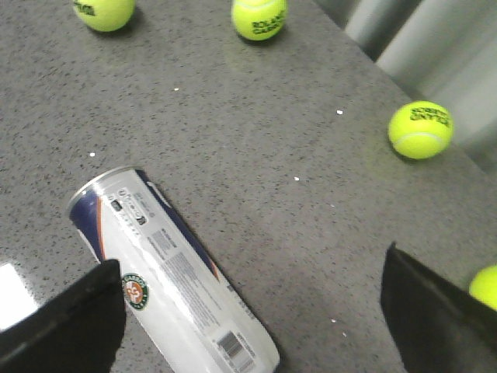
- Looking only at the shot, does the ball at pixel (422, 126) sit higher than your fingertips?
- Yes.
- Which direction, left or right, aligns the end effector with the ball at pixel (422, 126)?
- Right.
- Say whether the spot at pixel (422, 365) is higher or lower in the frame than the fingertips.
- Lower.
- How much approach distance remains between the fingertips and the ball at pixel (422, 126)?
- 31.7 cm.
